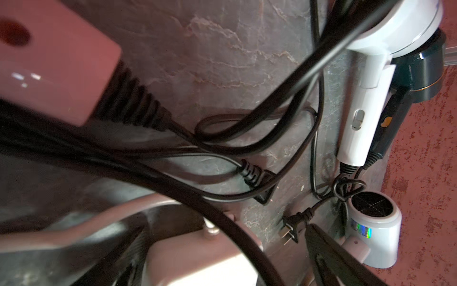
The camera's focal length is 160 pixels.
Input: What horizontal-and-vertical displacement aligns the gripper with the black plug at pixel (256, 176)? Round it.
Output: Right: 1 inch / up: 0 inches.
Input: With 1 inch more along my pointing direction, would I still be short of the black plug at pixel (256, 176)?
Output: Yep.
